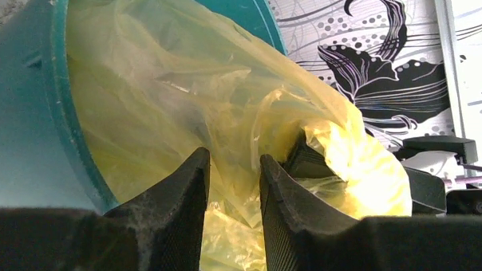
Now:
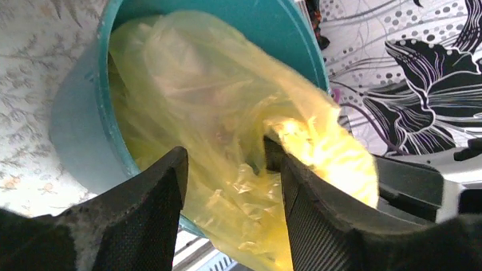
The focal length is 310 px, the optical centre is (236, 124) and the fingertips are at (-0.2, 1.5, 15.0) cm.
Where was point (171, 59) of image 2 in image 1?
[150, 36]
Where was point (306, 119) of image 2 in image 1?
[342, 123]
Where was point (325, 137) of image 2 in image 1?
[360, 144]
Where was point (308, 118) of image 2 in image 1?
[344, 122]
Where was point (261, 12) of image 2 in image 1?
[226, 0]
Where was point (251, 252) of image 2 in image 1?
out of view
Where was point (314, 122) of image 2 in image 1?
[351, 127]
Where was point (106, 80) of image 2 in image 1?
[64, 66]
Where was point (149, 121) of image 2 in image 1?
[113, 123]
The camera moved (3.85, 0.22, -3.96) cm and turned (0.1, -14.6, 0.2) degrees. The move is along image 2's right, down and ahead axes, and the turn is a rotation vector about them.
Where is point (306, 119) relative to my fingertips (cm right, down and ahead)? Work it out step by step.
Match in image 1: (342, 123)
Lens distortion: small
With the camera's turn undone = (342, 123) rotated by (-0.1, 14.6, -0.2) degrees = (441, 123)
Disparity in x = 441 - 306 = 135 px
Pixels from centre = 441 - 236 = 205 px
Depth = (focal length * move right - pixels from centre * move ahead) / disparity = (310 * 3.85 - 205 * (-3.96)) / 135 = (1193.5 - (-811.8)) / 135 = 2005.3 / 135 = 14.9 cm
Right of the camera = (x - centre x) * depth / focal length = (306 - 236) * 14.9 / 310 = 3.4 cm
Down from the camera = (y - centre y) * depth / focal length = (119 - 124) * 14.9 / 310 = -0.2 cm
Offset = (right, down, depth) - fingertips = (3.4, -0.2, 14.9) - (-0.2, 1.5, 15.0) = (3.6, -1.7, -0.1) cm
If I closed now, would that point be between the fingertips? maybe
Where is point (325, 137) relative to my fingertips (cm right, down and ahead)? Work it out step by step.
Match in image 1: (360, 144)
Lens distortion: small
With the camera's turn undone = (360, 144) rotated by (-0.1, 14.6, -0.2) degrees = (465, 147)
Disparity in x = 465 - 325 = 140 px
Pixels from centre = 465 - 236 = 229 px
Depth = (focal length * move right - pixels from centre * move ahead) / disparity = (310 * 3.85 - 229 * (-3.96)) / 140 = (1193.5 - (-906.84)) / 140 = 2100.34 / 140 = 15.0 cm
Right of the camera = (x - centre x) * depth / focal length = (325 - 236) * 15.0 / 310 = 4.3 cm
Down from the camera = (y - centre y) * depth / focal length = (137 - 124) * 15.0 / 310 = 0.6 cm
Offset = (right, down, depth) - fingertips = (4.3, 0.6, 15.0) - (-0.2, 1.5, 15.0) = (4.5, -0.9, 0.0) cm
If I closed now, would that point be between the fingertips? maybe
